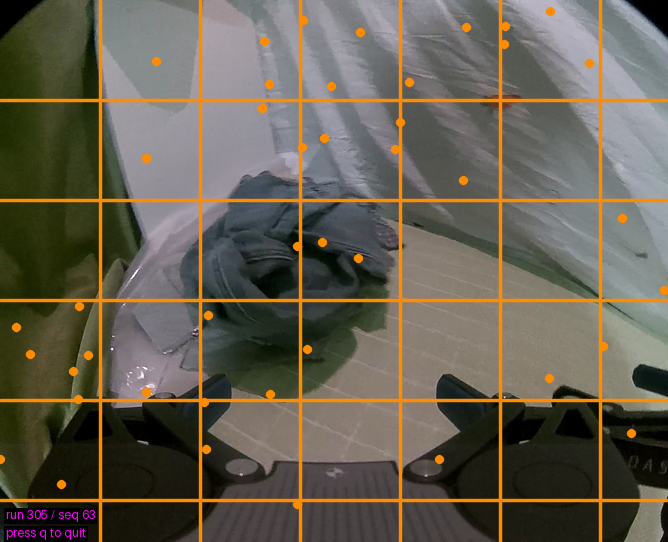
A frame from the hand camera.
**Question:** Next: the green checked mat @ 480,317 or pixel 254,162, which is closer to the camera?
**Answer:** the green checked mat @ 480,317

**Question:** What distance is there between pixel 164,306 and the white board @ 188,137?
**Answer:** 31 cm

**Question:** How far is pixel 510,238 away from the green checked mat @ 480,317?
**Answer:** 21 cm

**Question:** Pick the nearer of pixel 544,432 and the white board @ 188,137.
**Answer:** pixel 544,432

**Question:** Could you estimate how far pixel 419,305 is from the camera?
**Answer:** 45 cm

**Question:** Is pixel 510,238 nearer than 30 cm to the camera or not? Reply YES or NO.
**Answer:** NO

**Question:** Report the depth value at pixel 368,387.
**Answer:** 34 cm

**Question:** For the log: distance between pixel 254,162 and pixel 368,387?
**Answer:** 54 cm

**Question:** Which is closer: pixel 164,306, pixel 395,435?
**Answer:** pixel 395,435

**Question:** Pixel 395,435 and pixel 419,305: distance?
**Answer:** 21 cm

